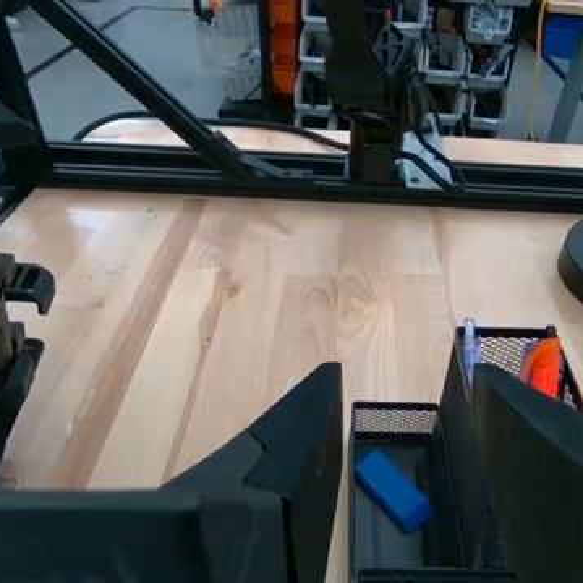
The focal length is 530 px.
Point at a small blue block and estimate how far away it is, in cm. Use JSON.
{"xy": [381, 480], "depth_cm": 30.2}
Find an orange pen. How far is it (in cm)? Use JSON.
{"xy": [540, 371], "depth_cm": 24.1}
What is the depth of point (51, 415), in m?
0.34
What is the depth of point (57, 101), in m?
2.69
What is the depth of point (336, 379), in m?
0.10
